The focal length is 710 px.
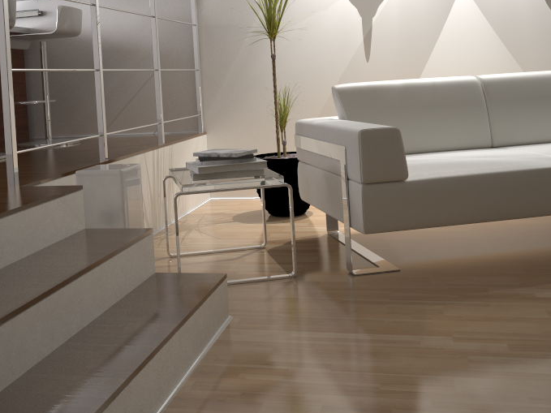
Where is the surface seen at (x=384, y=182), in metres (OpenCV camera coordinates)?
(0.40, -0.09, 2.69)

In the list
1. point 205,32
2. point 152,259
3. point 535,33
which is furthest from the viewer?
point 205,32

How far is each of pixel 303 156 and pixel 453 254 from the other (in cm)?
80

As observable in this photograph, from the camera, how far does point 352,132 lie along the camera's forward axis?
2681mm

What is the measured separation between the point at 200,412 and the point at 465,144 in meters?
2.08

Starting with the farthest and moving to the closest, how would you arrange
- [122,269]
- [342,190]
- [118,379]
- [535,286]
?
1. [342,190]
2. [535,286]
3. [122,269]
4. [118,379]

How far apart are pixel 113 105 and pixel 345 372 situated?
3306 millimetres

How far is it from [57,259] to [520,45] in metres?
3.21

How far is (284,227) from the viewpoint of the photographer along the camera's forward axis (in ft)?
12.5

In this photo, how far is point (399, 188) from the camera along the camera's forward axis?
2.69m

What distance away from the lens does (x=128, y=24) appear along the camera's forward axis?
4680mm

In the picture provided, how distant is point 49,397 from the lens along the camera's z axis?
1530mm

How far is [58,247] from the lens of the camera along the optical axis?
87.0 inches

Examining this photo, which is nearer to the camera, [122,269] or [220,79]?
[122,269]

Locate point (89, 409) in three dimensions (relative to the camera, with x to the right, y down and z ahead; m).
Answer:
(-0.37, 0.40, 1.47)

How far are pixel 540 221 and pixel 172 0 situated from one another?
263 centimetres

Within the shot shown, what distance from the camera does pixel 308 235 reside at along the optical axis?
3.58 metres

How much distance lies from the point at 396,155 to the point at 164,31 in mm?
2506

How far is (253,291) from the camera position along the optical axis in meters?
2.71

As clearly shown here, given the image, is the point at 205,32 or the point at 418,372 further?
the point at 205,32

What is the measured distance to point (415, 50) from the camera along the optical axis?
4.35 meters

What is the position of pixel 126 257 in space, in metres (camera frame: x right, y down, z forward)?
(-0.46, 0.15, 2.21)
